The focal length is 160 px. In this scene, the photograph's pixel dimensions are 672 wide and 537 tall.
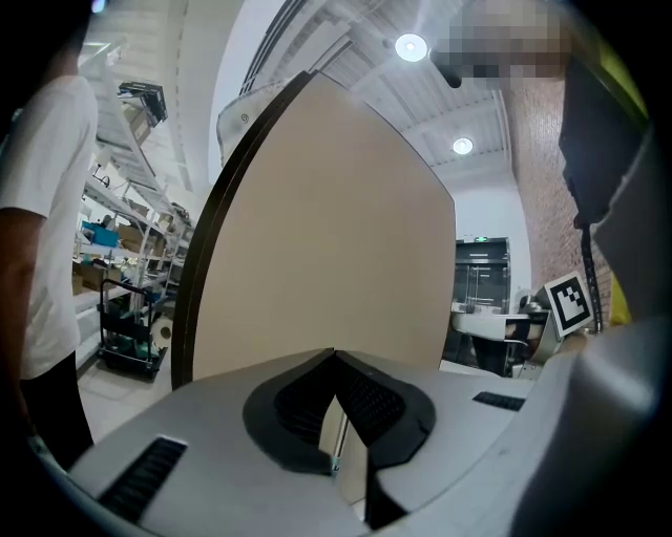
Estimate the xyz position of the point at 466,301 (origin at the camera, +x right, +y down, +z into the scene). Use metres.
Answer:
(3.634, 0.900, 3.692)

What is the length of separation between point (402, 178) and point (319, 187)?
0.311 metres

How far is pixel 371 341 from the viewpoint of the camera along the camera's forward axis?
13.91 inches

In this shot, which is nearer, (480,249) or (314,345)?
(314,345)

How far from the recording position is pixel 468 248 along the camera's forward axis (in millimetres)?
3797

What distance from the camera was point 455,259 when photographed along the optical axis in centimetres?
66.9

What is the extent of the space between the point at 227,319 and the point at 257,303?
51 mm

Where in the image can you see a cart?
[131,337]

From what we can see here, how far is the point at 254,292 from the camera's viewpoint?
22.1 cm

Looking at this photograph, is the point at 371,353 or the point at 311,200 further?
the point at 371,353

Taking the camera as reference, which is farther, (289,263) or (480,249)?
(480,249)

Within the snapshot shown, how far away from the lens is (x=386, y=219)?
0.387 metres

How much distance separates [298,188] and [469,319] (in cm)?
33.4

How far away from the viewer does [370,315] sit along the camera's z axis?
350 mm

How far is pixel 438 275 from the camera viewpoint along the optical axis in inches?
21.70

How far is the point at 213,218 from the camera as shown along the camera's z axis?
0.189 metres

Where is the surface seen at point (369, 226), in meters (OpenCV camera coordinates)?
(0.072, -0.101, 0.352)

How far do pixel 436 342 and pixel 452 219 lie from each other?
22.96 inches
